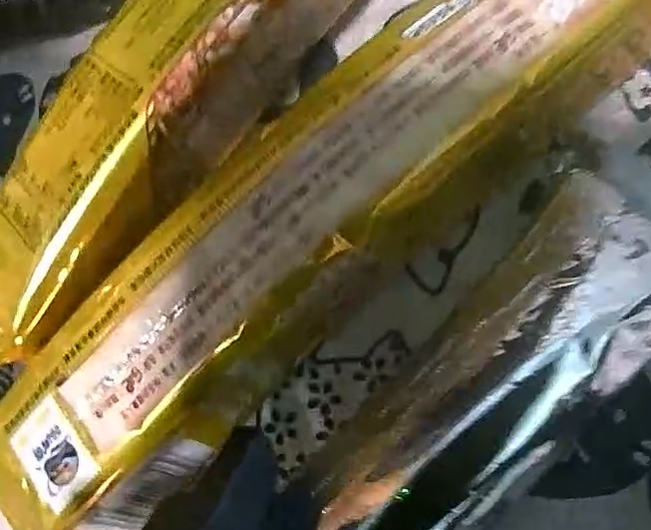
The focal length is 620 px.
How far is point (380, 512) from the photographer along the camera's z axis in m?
0.102

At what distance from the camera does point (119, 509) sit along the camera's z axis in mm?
117

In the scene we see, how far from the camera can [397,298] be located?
137mm

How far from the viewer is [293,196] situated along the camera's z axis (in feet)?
0.364

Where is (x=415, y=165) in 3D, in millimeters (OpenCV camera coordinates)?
(16, -18, 108)

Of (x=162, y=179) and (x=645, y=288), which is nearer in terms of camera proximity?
(x=645, y=288)

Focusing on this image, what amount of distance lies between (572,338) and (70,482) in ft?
0.326

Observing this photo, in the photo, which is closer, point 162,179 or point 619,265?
point 619,265

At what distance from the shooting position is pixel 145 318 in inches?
4.44

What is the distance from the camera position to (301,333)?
119 mm

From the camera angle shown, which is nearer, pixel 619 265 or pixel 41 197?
pixel 619 265

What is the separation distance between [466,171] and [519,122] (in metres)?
0.015

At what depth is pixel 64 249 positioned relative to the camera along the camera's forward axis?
0.370ft

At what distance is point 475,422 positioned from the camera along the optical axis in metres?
0.100

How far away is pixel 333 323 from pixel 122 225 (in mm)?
48

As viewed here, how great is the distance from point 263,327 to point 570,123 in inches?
3.14

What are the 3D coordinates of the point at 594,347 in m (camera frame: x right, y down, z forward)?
(0.044, 0.014, 0.094)

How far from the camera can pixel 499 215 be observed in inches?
5.27

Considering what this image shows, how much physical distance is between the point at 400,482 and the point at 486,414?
1.9 cm

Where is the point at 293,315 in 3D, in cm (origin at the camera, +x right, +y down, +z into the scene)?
(-0.6, 0.9, 11.2)

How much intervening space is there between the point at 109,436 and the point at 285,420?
4.2 cm
